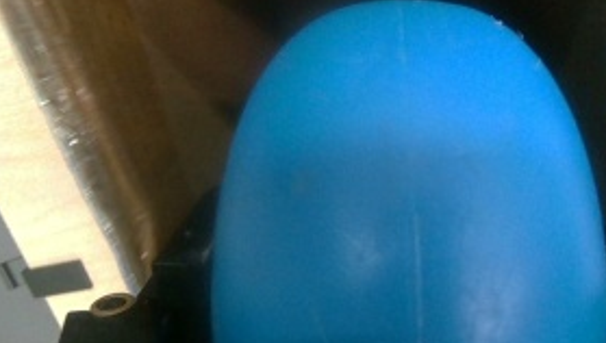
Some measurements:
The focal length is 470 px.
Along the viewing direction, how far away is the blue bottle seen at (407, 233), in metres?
0.065 metres
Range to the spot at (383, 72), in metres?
0.073 metres
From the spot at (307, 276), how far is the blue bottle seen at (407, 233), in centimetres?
1.5 centimetres
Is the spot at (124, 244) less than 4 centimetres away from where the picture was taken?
no
